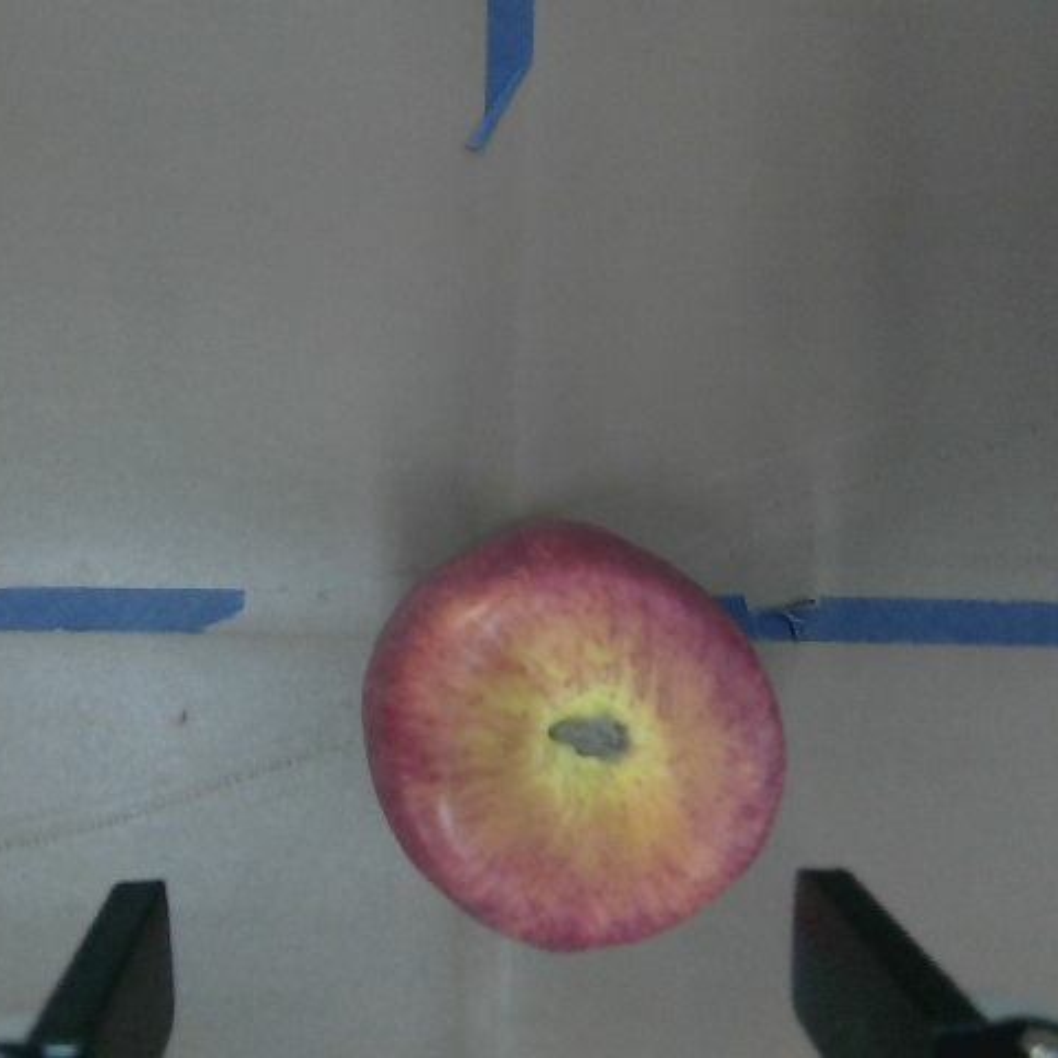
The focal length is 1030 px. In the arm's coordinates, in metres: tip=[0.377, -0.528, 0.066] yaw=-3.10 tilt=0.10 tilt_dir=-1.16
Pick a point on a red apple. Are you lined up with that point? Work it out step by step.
Red apple: at (571, 732)
Where the gripper would land: (472, 877)
Offset right in the image ≈ 0.017 m
Offset up in the image ≈ 0.024 m
Image right, in the arm's axes = (cos(yaw), sin(yaw)) = (cos(-3.10), sin(-3.10)) = (-0.999, -0.042)
Image up, in the arm's axes = (-sin(yaw), cos(yaw)) = (0.042, -0.999)
Move = offset right × image right + offset up × image up = 0.017 × (-0.999, -0.042) + 0.024 × (0.042, -0.999) = (-0.016, -0.025) m
Target = tip + move = (0.377, -0.528) + (-0.016, -0.025) = (0.361, -0.553) m
Distance to move = √((-0.016)² + (-0.025)²) = 0.030 m
Lined up (within 0.02 m)? 0.030 ≥ 0.02, so no
